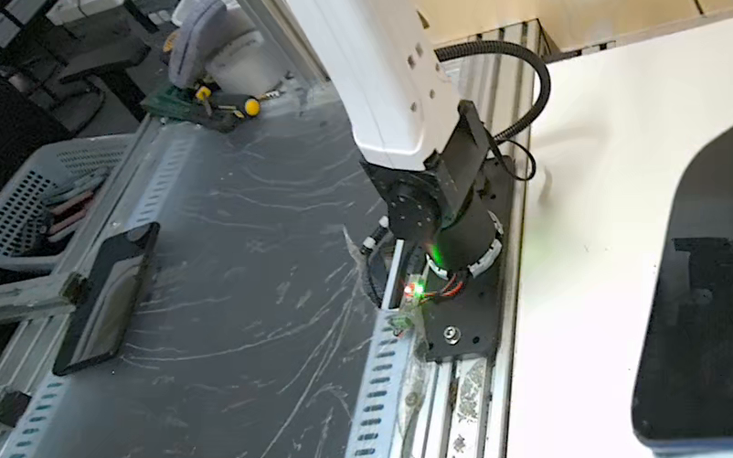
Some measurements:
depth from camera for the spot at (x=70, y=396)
0.717 m
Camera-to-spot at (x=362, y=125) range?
0.410 m
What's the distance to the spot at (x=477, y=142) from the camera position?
0.444 m
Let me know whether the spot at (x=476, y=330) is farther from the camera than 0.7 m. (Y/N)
N
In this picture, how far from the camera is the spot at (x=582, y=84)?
0.607 m
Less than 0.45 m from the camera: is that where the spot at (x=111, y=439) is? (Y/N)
N
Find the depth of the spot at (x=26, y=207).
1.560 m
